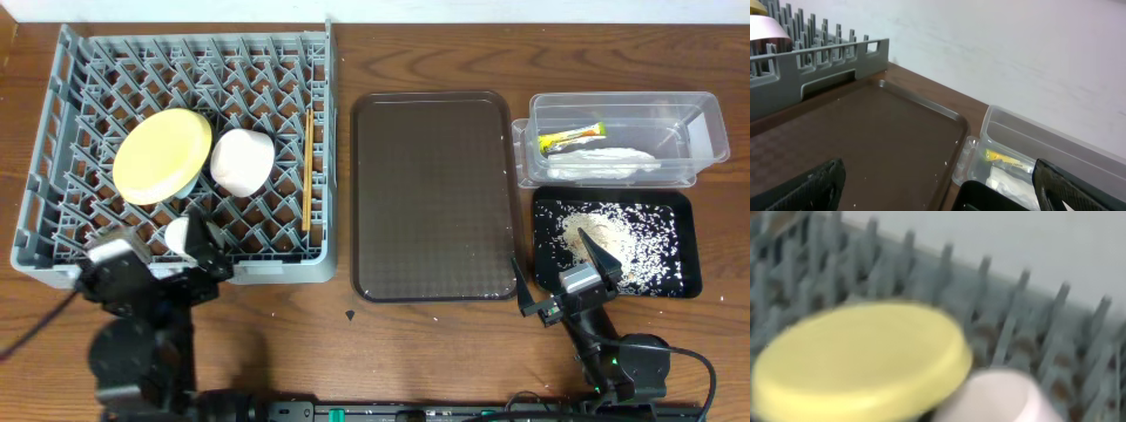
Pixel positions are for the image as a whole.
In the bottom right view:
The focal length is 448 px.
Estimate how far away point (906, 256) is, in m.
0.645
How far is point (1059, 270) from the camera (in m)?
0.672
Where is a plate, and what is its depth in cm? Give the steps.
Pixel: (861, 367)
Endpoints: (751, 370), (970, 370)
Span in the image = 970 − 751 = 219 px
True span ≈ 16.9 cm
Distance from the camera = focal length × true span ÷ span in the image = 448 × 16.9 ÷ 219 = 34.6 cm
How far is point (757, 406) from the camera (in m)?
0.321
